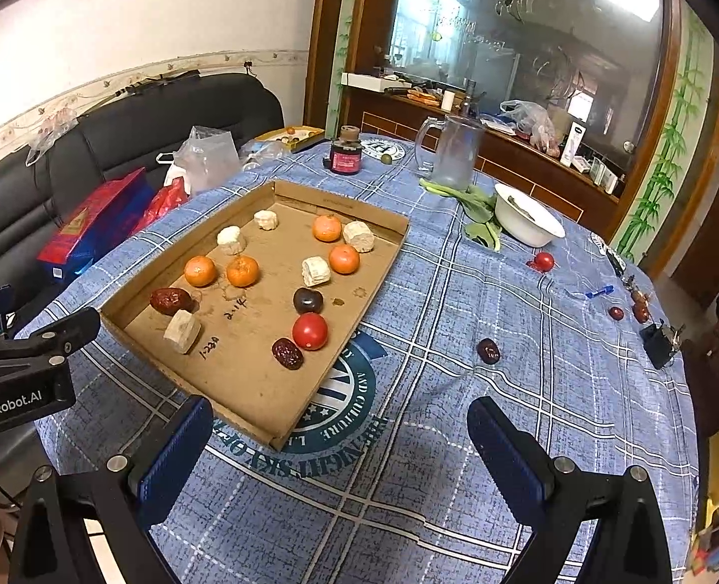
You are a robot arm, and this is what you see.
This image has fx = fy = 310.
Along the camera's viewing axis, the spot at (262, 313) is 28 cm out.
The scene depth at the spot at (344, 252) is 32 cm.
The spot at (377, 556) lies at roughly 15 cm from the camera.
